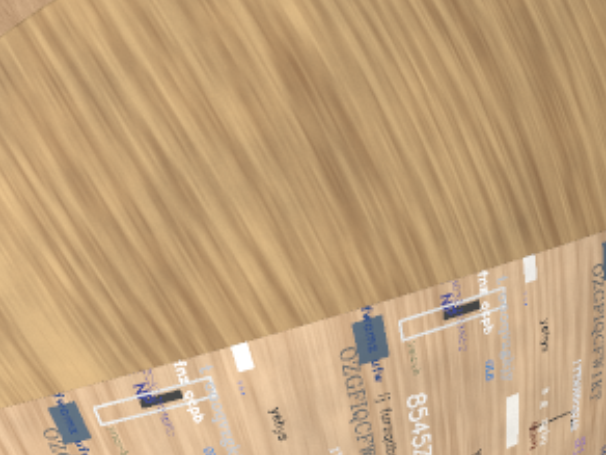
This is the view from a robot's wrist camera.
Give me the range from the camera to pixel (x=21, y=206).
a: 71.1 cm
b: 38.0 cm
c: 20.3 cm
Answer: c
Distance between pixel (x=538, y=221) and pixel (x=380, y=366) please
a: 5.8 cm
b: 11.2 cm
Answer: b
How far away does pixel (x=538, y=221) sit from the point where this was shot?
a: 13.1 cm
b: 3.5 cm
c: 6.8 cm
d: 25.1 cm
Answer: d
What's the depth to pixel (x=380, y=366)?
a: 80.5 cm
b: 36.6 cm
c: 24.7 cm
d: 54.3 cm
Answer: c
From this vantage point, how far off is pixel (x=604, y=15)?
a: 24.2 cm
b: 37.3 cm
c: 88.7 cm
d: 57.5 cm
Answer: a
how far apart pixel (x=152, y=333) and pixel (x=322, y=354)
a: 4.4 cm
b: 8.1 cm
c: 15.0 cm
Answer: b
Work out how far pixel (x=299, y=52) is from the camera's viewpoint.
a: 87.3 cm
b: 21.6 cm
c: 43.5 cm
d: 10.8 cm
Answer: b
